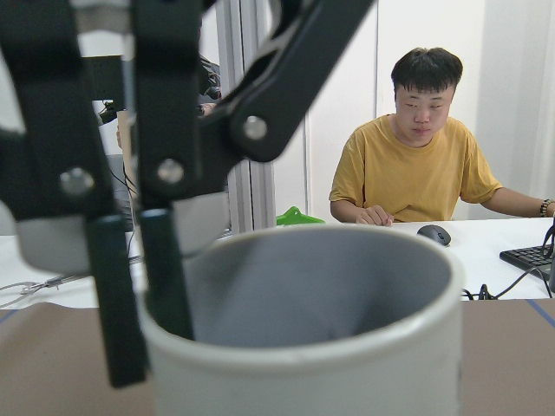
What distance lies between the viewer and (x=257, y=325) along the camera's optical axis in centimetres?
14.9

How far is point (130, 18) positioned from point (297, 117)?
0.121 feet

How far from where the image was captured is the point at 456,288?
0.344ft

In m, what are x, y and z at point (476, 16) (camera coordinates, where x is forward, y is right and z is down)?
(2.235, 1.107, -1.063)

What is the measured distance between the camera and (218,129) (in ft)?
0.29

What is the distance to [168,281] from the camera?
0.09 metres

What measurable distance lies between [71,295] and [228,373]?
94.8cm

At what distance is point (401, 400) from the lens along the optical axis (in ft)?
0.28

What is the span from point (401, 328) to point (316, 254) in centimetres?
7.0

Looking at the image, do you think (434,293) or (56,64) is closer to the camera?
(56,64)

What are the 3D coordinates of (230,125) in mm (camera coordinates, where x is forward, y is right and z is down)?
(86, -10, -17)

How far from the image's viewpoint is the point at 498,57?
229.1 centimetres

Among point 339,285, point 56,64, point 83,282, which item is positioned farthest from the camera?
point 83,282

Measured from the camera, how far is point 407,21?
2.24 meters

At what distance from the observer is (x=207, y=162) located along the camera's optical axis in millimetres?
87

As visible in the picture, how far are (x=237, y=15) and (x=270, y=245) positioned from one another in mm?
418

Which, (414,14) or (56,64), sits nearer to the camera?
(56,64)

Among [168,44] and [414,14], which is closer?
[168,44]

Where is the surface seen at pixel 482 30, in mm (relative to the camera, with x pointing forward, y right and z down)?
(2254, 1150, -993)

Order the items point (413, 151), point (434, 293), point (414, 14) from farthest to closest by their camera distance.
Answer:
point (414, 14) → point (413, 151) → point (434, 293)

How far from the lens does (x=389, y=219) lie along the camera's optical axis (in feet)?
4.10

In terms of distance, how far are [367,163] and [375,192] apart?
0.334 ft

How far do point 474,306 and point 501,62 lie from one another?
2.21 metres
